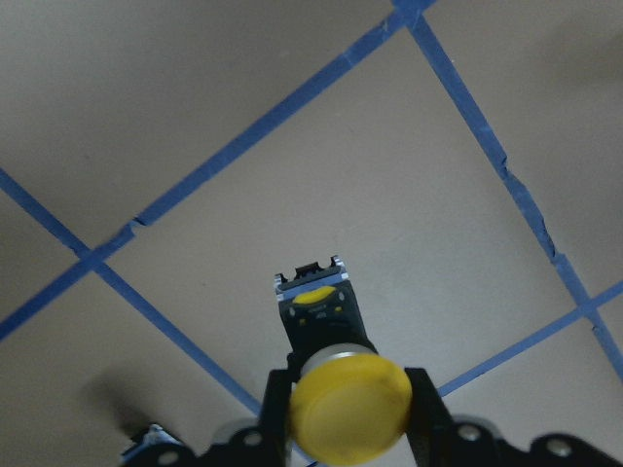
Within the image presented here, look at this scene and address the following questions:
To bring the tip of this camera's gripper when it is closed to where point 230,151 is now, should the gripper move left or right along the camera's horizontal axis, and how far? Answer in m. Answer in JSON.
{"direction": "left", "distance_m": 0.061}

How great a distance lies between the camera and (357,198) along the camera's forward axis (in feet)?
0.922

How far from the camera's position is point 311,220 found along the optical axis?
28.5cm

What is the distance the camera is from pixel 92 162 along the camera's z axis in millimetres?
265

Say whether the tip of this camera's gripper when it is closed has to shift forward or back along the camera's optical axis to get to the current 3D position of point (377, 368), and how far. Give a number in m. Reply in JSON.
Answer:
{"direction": "back", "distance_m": 0.024}

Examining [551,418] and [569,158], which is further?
[551,418]

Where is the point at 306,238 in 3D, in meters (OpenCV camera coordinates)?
(-0.005, 0.003, 0.290)

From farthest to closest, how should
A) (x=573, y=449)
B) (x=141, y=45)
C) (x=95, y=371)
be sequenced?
(x=95, y=371) → (x=141, y=45) → (x=573, y=449)

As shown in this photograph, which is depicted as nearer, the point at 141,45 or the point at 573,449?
the point at 573,449

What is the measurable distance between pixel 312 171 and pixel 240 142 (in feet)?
0.150

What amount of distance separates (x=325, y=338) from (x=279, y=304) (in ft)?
0.075

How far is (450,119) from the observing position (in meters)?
0.263

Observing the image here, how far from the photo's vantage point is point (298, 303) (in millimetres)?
172

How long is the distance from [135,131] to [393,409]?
208 mm

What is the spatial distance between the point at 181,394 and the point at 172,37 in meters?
0.246

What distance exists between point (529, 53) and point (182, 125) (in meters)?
0.198

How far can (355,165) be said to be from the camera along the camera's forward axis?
0.272m

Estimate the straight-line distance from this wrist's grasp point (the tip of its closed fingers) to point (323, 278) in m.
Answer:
0.046

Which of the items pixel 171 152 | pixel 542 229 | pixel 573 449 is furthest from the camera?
pixel 542 229

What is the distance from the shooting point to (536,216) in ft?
0.954

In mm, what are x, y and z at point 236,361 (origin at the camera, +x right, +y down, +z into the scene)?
(-56, 92, 327)

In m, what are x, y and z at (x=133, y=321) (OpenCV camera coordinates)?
(-0.123, 0.060, 0.310)

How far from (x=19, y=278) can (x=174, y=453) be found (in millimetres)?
248

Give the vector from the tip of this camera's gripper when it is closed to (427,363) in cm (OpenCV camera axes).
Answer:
(7.3, 3.9, 17.5)

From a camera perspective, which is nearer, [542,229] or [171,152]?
[171,152]

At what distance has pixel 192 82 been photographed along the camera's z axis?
250 millimetres

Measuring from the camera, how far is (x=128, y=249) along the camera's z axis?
28.8cm
